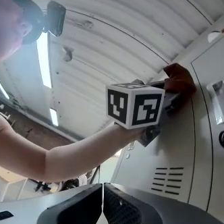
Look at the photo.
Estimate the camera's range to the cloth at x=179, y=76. 20.8cm
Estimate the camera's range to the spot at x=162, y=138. 23.8cm
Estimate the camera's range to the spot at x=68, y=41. 137.8cm
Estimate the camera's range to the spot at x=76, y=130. 411.1cm
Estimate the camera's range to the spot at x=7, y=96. 351.1cm
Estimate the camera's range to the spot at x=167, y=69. 22.8cm
